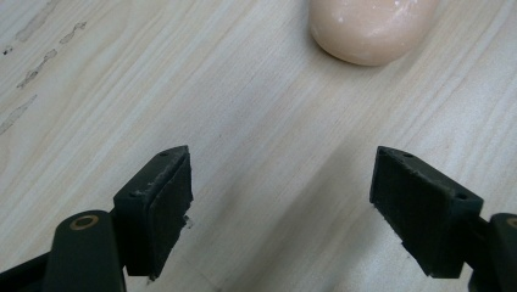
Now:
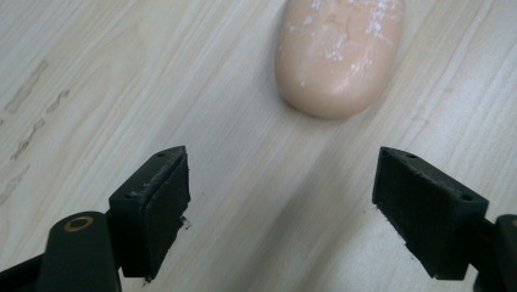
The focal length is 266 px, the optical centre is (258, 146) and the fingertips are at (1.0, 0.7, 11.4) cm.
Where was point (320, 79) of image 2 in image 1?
[360, 15]
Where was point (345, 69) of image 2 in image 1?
[388, 6]
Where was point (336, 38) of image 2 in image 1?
out of view
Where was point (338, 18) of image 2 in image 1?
out of view
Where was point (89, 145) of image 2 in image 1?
[102, 79]
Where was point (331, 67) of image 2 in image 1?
[373, 2]
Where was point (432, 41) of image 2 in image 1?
out of view
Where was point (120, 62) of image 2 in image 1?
out of view
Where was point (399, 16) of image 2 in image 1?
out of view
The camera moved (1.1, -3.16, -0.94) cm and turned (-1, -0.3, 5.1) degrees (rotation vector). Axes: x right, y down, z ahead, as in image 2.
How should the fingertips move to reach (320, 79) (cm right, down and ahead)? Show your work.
Same point in image 1: (360, 15)
Lens distortion: small
With the camera's turn undone = (360, 15) rotated by (1, 0.3, -5.1) degrees = (350, 0)
Disparity in y = 0 - 79 = -79 px
Pixels from centre = 0 - 146 = -146 px
Depth = (focal length × move down - pixels from centre × move ahead) / disparity = (266 × (-3.16) - (-146) × (-0.94)) / (-79) = (-840.56 - 137.24) / (-79) = -977.8 / (-79) = 12.4 cm
Right of the camera = (x - centre x) × depth / focal length = (320 - 258) × 12.4 / 266 = 2.9 cm
Down from the camera = (y - centre y) × depth / focal length = (79 - 146) × 12.4 / 266 = -3.1 cm
Offset = (right, down, depth) - fingertips = (2.9, -3.1, 12.4) - (1.0, 0.7, 11.4) = (1.9, -3.8, 1.0) cm
Between the fingers? no
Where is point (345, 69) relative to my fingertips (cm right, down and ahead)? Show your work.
Same point in image 1: (388, 6)
Lens distortion: small
With the camera's turn undone = (388, 6) rotated by (1, 0.3, -5.1) degrees = (378, -12)
Disparity in y = -12 - 69 = -81 px
Pixels from centre = -12 - 146 = -158 px
Depth = (focal length × move down - pixels from centre × move ahead) / disparity = (266 × (-3.16) - (-158) × (-0.94)) / (-81) = (-840.56 - 148.52) / (-81) = -989.08 / (-81) = 12.2 cm
Right of the camera = (x - centre x) × depth / focal length = (345 - 258) × 12.2 / 266 = 4.0 cm
Down from the camera = (y - centre y) × depth / focal length = (69 - 146) × 12.2 / 266 = -3.5 cm
Offset = (right, down, depth) - fingertips = (4.0, -3.5, 12.2) - (1.0, 0.7, 11.4) = (3.0, -4.2, 0.8) cm
Between the fingers? no
